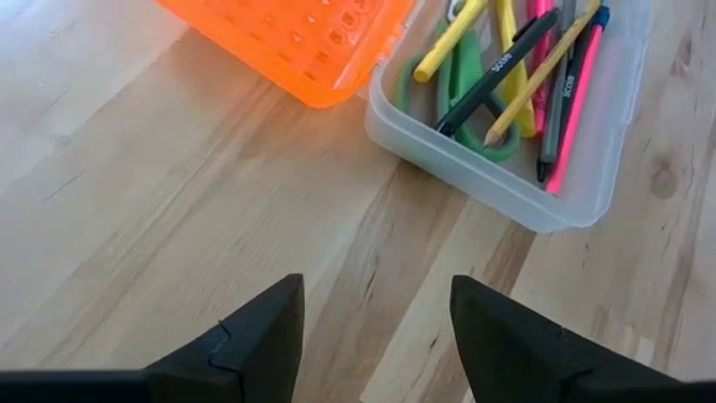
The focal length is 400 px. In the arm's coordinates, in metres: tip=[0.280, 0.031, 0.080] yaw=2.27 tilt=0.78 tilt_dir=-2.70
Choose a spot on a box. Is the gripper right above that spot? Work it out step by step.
Box: at (506, 174)
Where the gripper would land: (327, 336)
Offset right in the image ~ 0.074 m
Offset up in the image ~ 0.068 m
Image right, in the arm's axes = (cos(yaw), sin(yaw)) = (cos(2.27), sin(2.27)) = (-0.644, 0.765)
Image up, in the arm's axes = (-sin(yaw), cos(yaw)) = (-0.765, -0.644)
Move = offset right * image right + offset up * image up = 0.074 * (-0.644, 0.765) + 0.068 * (-0.765, -0.644) = (-0.100, 0.013) m
Goal = tip + move = (0.280, 0.031) + (-0.100, 0.013) = (0.180, 0.044) m
Length of the move = sqrt((-0.100)**2 + 0.013**2) = 0.101 m
Lined up (within 0.02 m)? 0.101 >= 0.02, so no
